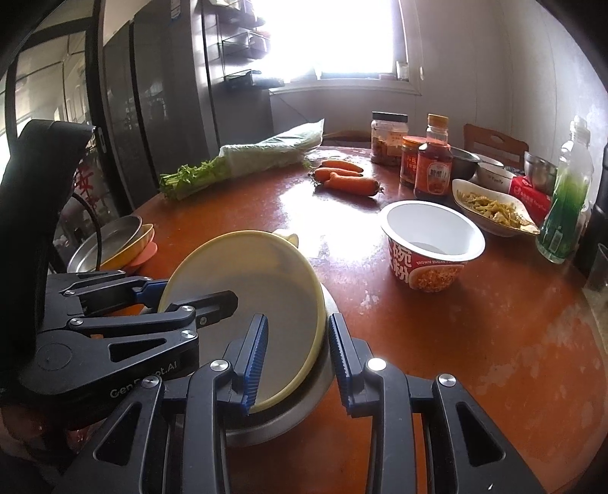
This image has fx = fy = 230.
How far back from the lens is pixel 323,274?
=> That's 23.4 cm.
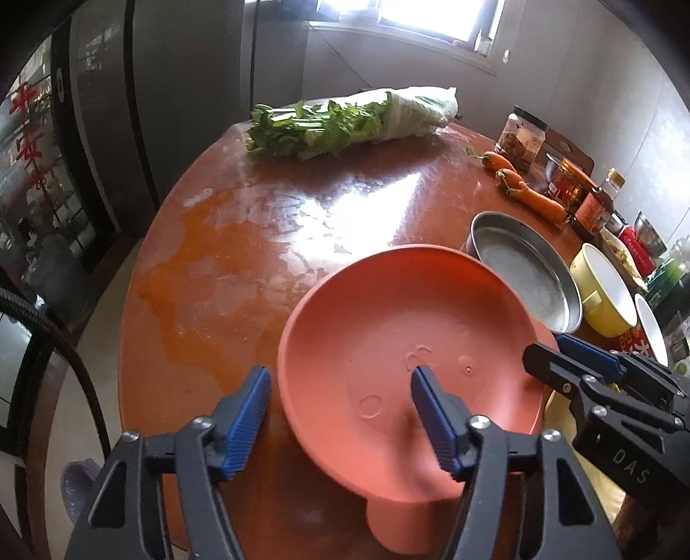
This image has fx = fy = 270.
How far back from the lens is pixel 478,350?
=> That's 14.6 cm.
